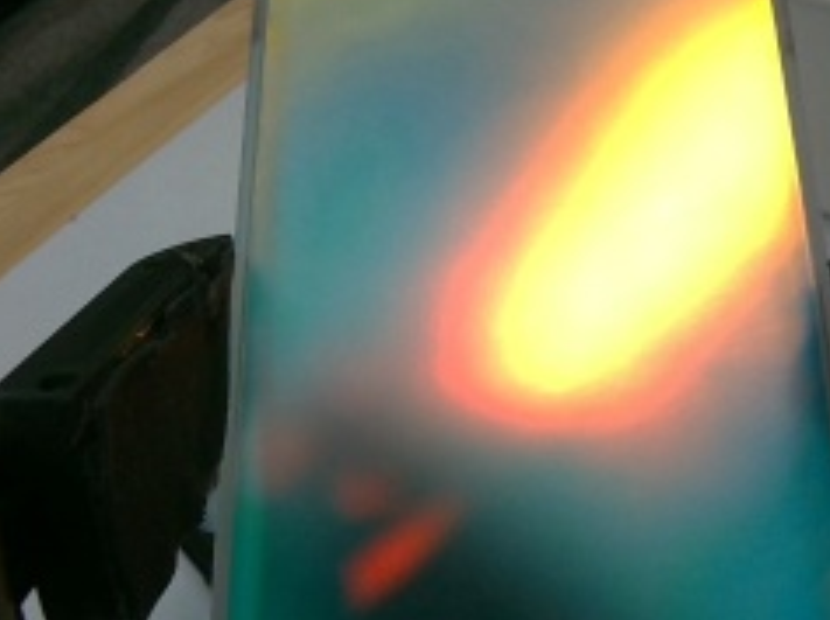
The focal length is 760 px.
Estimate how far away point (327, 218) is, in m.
0.086
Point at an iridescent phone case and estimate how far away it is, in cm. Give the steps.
Pixel: (534, 499)
Opposite edges: (243, 259), (817, 259)
Apparent size = 817 - 243 = 574 px
Physical size ≈ 6.4 cm
Depth = focal length * physical size / apparent size = 760 * 6.4 / 574 = 8.5 cm
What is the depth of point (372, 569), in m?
0.077
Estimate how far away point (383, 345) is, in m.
0.083
